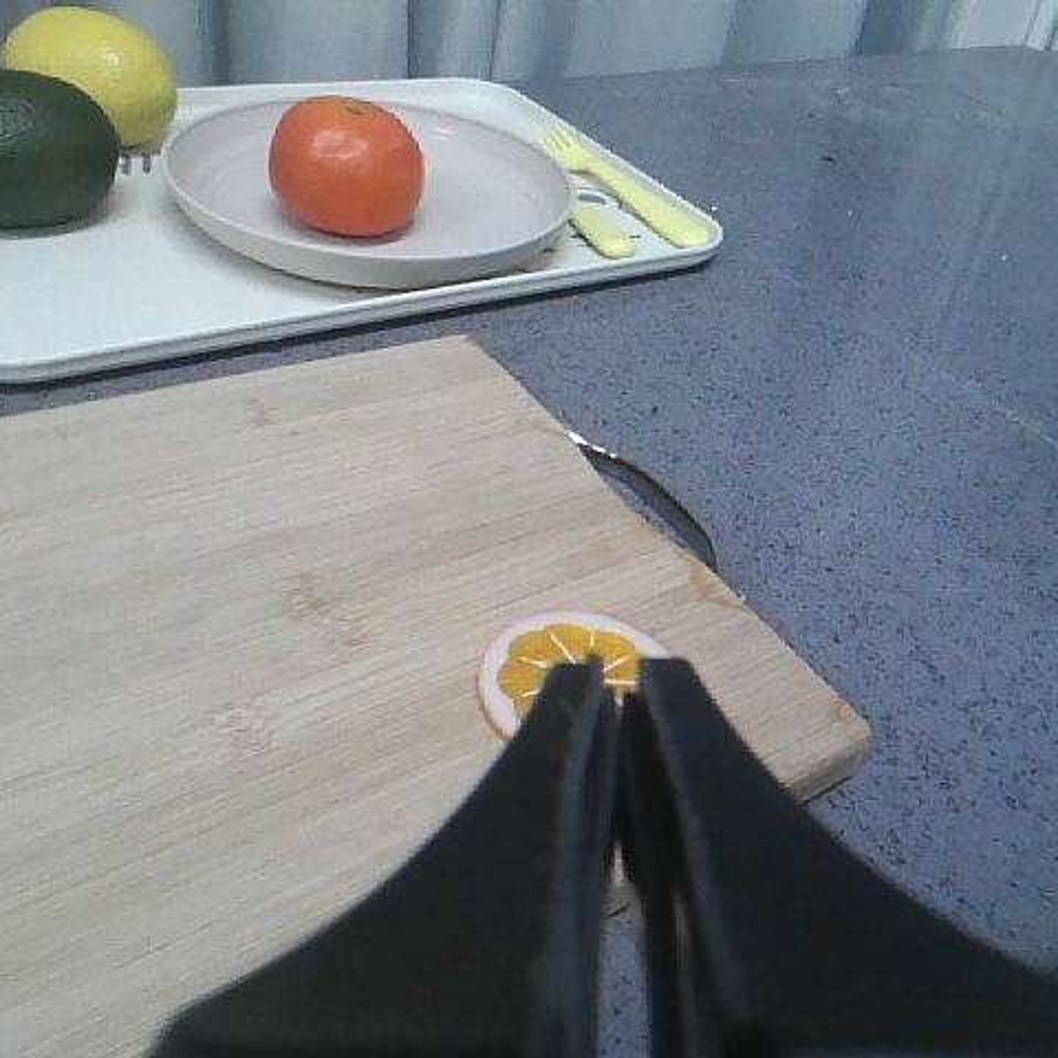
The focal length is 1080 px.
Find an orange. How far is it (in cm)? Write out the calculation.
Position in the image: (344, 159)
Edge pixels: (270, 165), (424, 165)
Apparent size = 424 - 270 = 154 px
True size ~ 7.0 cm
Distance = focal length * true size / apparent size = 1080 * 7.0 / 154 = 49.1 cm
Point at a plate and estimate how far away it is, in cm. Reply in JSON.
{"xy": [497, 199], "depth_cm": 60.1}
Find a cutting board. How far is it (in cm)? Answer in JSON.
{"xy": [212, 605], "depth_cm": 30.8}
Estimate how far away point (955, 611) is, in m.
0.378
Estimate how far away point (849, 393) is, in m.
0.490
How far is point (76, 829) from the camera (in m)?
0.246
